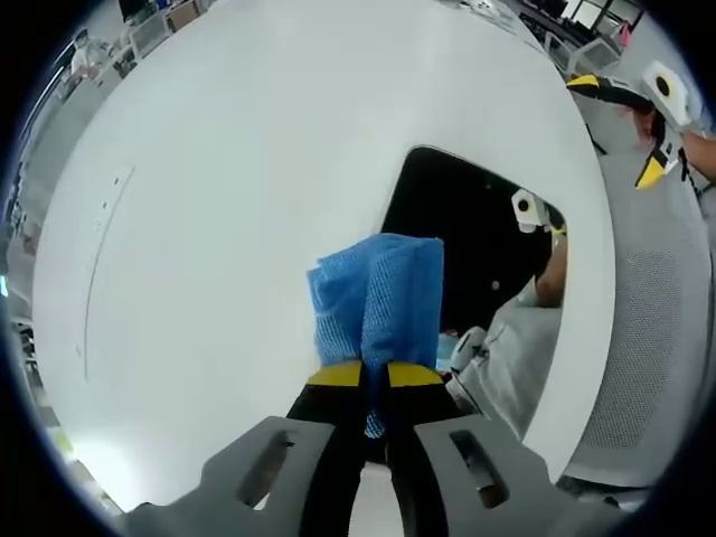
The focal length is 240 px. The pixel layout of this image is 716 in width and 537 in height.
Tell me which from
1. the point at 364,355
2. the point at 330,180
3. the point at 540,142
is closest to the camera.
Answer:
the point at 364,355

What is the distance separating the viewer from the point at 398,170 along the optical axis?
16.7cm

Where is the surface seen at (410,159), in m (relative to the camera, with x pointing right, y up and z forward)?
(0.032, 0.080, 0.167)

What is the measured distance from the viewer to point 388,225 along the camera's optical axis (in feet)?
0.51

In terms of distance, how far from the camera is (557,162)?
0.613 ft

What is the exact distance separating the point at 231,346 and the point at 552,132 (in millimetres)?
404

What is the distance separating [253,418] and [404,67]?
36.3cm

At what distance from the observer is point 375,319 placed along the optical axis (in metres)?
0.11

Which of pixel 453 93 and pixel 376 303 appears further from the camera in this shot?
pixel 453 93

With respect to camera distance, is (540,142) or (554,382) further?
(540,142)

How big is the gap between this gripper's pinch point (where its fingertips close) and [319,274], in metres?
0.05

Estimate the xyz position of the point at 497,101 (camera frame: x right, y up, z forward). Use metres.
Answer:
(0.152, 0.192, 0.199)

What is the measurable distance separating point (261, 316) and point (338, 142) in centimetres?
14.1

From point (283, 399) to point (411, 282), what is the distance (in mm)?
112

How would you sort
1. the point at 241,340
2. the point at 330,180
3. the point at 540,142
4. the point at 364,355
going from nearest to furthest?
the point at 364,355, the point at 241,340, the point at 330,180, the point at 540,142

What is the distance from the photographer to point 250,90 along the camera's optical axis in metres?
0.18

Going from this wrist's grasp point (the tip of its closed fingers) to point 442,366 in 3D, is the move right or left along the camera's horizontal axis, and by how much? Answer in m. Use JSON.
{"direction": "right", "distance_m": 0.050}

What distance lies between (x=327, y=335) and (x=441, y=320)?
0.07 meters

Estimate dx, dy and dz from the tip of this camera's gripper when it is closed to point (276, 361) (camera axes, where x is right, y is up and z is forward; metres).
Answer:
(-0.057, -0.013, 0.012)

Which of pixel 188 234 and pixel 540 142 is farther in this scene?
pixel 540 142

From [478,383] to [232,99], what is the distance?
350 mm

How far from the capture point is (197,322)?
0.449 ft

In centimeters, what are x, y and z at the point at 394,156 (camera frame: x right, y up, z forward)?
(2.0, 8.4, 17.0)

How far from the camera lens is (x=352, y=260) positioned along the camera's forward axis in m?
0.12

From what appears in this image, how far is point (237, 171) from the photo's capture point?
6.36 inches

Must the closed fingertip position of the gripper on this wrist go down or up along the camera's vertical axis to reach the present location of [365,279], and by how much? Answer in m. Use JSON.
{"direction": "up", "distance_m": 0.043}

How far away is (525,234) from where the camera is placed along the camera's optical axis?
0.16m
